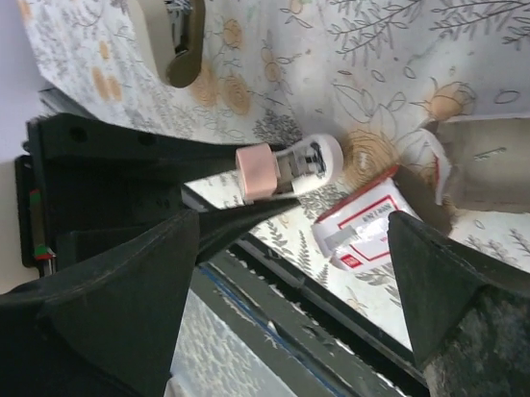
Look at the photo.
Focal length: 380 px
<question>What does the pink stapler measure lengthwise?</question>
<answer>5.3 centimeters.</answer>
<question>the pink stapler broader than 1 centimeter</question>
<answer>Yes.</answer>
